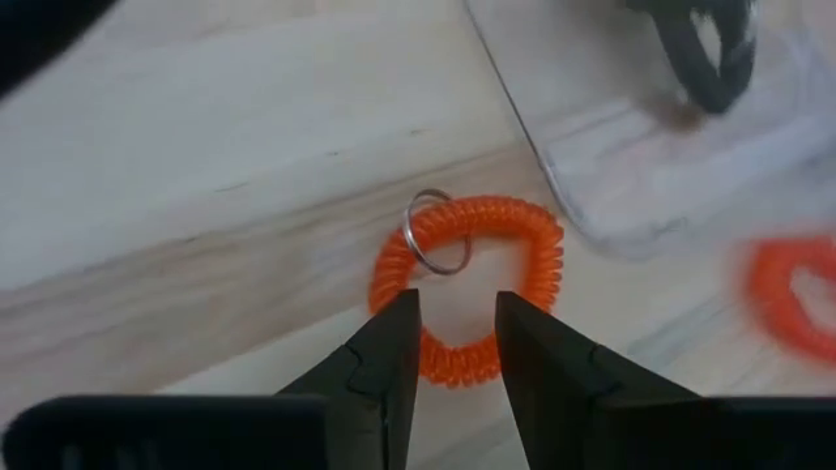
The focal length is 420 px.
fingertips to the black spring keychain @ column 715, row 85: Right by 86 mm / up by 56 mm / forward by 50 mm.
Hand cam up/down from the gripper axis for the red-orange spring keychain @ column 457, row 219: Up.
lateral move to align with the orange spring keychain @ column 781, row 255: Right by 106 mm.
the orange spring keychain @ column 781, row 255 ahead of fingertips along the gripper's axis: 29 mm.
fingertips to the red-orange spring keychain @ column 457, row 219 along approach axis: 9 mm.
